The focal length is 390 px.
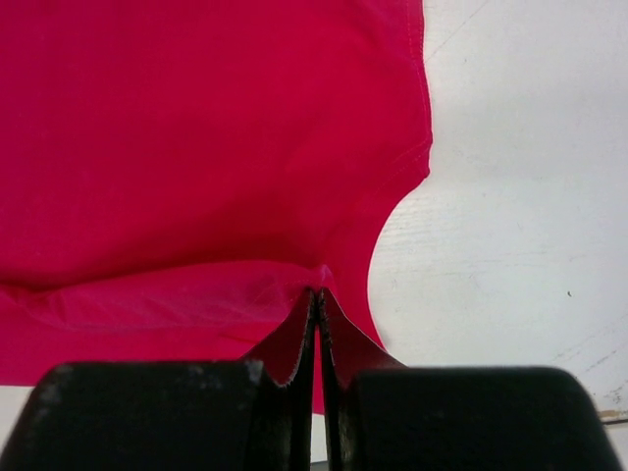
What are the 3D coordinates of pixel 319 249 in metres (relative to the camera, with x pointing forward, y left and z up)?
(0.266, 0.002, -0.006)

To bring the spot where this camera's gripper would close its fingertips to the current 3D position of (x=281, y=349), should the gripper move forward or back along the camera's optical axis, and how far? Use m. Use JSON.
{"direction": "back", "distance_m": 0.061}

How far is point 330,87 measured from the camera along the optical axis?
0.234 meters

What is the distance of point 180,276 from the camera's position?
259mm

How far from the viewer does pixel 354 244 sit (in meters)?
0.270

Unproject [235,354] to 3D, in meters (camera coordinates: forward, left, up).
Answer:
(0.292, 0.065, -0.086)

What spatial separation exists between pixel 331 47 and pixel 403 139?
72mm

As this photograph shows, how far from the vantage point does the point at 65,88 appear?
0.710 feet

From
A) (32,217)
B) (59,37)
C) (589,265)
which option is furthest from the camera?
(589,265)

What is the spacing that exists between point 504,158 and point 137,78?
0.239 metres

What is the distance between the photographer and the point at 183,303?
0.867 feet

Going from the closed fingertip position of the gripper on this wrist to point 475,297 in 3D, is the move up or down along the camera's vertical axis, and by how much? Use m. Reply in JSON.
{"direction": "down", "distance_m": 0.026}

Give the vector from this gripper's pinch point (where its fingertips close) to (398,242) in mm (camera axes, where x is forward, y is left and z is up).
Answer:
(128, -57, 17)

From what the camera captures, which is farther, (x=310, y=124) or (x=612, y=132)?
(x=612, y=132)

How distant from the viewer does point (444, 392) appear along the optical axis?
3.3 centimetres

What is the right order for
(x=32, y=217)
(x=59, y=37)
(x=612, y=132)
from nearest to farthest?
(x=59, y=37) < (x=32, y=217) < (x=612, y=132)

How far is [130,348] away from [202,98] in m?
0.189

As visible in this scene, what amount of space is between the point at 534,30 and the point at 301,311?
0.239 meters

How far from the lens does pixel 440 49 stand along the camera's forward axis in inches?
9.31

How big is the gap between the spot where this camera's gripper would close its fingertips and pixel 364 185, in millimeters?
124

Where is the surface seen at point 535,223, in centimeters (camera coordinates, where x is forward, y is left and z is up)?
(28.5, -15.9, 1.4)

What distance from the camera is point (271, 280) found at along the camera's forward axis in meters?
0.265

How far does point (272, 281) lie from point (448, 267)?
0.132 meters

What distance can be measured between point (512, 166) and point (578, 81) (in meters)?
0.067

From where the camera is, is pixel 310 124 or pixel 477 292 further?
pixel 477 292

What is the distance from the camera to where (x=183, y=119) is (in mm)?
230
